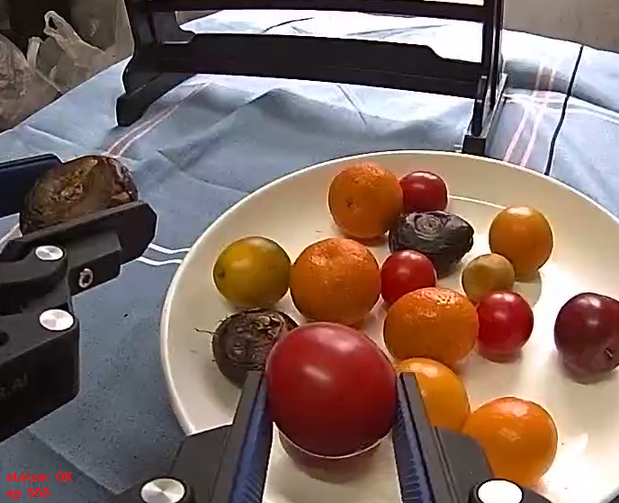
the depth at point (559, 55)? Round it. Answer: 21 in
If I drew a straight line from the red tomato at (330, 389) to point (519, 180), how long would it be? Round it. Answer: 10 in
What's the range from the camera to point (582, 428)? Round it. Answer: 9 in
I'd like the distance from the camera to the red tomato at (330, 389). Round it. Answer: 4 in
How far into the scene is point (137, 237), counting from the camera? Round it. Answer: 6 in
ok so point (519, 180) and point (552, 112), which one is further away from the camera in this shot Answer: point (552, 112)
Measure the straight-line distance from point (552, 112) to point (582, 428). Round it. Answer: 13 in
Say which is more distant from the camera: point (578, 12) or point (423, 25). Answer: point (578, 12)
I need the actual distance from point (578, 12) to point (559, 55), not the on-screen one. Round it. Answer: 21 in
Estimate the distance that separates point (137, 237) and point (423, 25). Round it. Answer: 22 in
